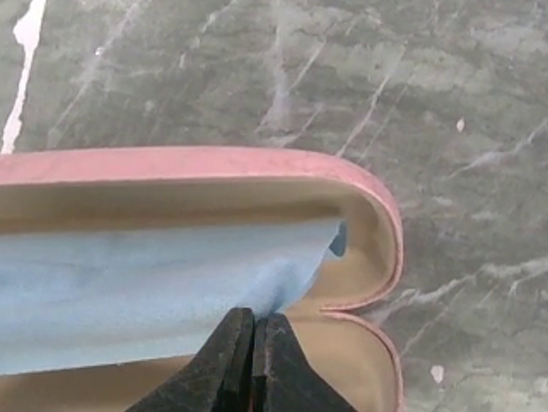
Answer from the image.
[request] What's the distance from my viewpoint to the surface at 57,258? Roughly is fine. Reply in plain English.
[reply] In this image, the depth of the surface at 57,258 is roughly 7 inches.
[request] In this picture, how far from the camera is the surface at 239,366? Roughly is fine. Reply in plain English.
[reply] Relative to the camera, the surface at 239,366 sits at a depth of 4 inches.
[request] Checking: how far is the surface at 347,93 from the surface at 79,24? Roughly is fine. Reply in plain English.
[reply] The surface at 347,93 and the surface at 79,24 are 4 inches apart.
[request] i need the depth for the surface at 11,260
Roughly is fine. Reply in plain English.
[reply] Measured from the camera, the surface at 11,260 is 7 inches away.
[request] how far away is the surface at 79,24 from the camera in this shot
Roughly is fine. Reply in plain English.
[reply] The distance from the camera to the surface at 79,24 is 9 inches.
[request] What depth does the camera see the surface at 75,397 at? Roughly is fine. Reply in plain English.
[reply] The surface at 75,397 appears at a camera distance of 7 inches.
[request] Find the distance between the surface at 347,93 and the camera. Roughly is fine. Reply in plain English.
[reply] In camera coordinates, the surface at 347,93 has a depth of 8 inches.
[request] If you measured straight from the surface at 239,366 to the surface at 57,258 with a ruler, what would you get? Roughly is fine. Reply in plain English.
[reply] The surface at 239,366 and the surface at 57,258 are 3 inches apart.
